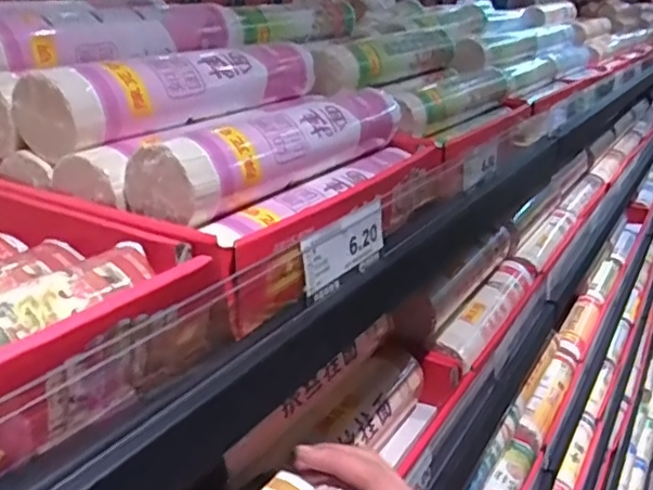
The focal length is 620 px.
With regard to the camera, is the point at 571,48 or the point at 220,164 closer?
the point at 220,164

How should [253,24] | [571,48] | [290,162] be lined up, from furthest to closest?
[571,48], [253,24], [290,162]

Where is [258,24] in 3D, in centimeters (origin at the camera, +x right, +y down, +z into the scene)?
(-6.6, -21.5, 60.6)

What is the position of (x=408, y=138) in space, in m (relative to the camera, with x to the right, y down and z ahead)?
(0.067, -0.087, 0.505)

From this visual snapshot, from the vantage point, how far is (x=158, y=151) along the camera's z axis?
30.9 centimetres

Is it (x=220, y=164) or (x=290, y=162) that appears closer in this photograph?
(x=220, y=164)

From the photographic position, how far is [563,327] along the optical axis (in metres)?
1.14

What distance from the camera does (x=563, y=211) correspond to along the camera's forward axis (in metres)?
0.99

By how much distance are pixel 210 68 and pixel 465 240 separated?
38.2cm

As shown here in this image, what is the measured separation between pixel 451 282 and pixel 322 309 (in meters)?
0.37

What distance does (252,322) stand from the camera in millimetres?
313

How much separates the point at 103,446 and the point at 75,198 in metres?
0.14

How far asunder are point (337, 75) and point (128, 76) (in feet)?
0.70

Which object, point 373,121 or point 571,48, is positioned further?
point 571,48

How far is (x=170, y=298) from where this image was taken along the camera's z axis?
10.55 inches

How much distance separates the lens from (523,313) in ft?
2.38

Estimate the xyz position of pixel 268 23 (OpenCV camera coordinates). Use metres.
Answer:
(-0.058, -0.220, 0.618)

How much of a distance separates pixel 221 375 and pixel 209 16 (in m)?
0.35

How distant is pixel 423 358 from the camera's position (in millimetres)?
610

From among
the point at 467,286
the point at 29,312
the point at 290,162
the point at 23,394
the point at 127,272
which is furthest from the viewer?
the point at 467,286

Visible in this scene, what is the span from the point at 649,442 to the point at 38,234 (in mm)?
2179

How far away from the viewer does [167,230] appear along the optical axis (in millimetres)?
306

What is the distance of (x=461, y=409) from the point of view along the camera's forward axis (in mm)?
578
